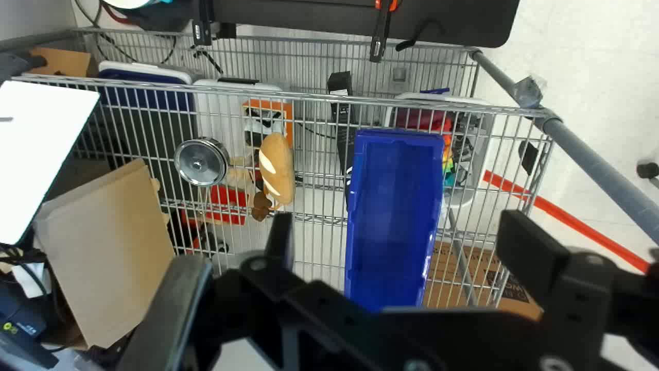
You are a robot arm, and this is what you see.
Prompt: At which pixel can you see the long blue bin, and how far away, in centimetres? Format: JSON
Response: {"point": [397, 216], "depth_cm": 71.1}

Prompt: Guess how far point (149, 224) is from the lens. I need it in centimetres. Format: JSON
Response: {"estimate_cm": 79.6}

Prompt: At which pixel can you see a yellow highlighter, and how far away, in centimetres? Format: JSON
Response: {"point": null, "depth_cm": null}

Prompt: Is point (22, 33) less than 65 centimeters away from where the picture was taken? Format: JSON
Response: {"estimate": false}

